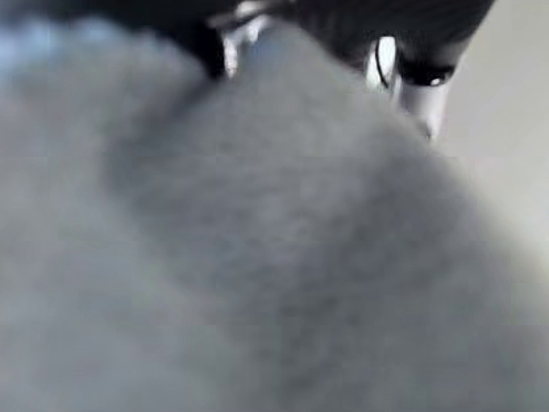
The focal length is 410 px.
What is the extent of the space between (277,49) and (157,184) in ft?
0.115

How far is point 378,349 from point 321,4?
0.224ft

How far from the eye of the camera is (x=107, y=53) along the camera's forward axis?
68 millimetres

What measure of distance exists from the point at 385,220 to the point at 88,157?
0.145ft

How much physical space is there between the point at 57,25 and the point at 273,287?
0.183 feet

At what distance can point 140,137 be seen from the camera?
6.5 centimetres

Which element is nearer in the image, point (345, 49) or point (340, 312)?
point (340, 312)

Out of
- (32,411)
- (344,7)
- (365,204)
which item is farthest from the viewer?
(344,7)

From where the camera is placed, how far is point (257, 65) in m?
0.076

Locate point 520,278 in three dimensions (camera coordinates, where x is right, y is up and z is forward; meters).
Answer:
(0.032, -0.009, 0.052)

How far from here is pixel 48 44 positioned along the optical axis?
67mm

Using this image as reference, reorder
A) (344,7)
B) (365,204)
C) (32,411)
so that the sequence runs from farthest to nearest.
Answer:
1. (344,7)
2. (365,204)
3. (32,411)

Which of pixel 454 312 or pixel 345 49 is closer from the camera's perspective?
pixel 454 312

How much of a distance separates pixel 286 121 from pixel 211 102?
0.013m

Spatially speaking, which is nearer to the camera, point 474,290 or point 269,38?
point 474,290

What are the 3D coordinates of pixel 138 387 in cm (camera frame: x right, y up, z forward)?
(-1.5, -2.0, 4.5)

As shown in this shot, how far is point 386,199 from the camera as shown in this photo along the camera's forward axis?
0.203ft

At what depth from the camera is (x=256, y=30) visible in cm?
8.6

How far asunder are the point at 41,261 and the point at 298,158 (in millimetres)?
39

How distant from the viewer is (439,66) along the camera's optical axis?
106mm

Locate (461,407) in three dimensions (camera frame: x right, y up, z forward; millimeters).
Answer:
(20, -22, 43)

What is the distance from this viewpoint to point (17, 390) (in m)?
0.042

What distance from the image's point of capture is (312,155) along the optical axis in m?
0.067
